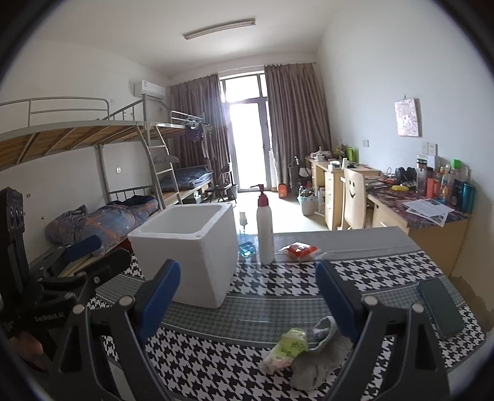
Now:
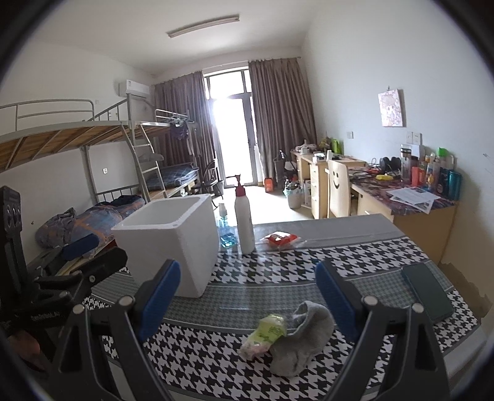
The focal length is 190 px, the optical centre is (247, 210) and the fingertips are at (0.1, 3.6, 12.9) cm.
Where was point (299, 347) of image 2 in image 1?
[319, 361]
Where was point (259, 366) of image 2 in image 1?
[279, 379]
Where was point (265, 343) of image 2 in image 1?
[287, 358]
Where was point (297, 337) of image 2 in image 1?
[318, 352]
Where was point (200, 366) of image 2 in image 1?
[219, 378]
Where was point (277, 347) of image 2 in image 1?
[297, 361]
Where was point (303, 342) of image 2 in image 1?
[323, 356]
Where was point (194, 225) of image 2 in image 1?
[216, 235]
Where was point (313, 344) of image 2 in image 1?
[332, 358]
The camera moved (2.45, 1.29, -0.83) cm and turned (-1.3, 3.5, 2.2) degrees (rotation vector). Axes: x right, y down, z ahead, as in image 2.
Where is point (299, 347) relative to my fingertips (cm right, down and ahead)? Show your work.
Match in image 1: (319, 361)
Lens distortion: too large to triangulate
Depth ≈ 20.9 cm
Right of the camera ≈ 7.3 cm
Down from the camera ≈ 19.3 cm
From the fingertips = (right, down, depth) - fingertips = (7.3, 19.3, 20.9) - (0.1, 3.6, 12.9) = (7.2, 15.7, 8.0) cm
Would closing now pinch that exact spot? no
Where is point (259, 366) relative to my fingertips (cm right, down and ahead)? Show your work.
Match in image 1: (279, 379)
Lens distortion: too large to triangulate
Depth ≈ 19.6 cm
Right of the camera ≈ 1.7 cm
Down from the camera ≈ 21.6 cm
From the fingertips = (right, down, depth) - fingertips = (1.7, 21.6, 19.6) - (0.1, 3.6, 12.9) = (1.6, 18.0, 6.7) cm
Would closing now pinch that exact spot? no
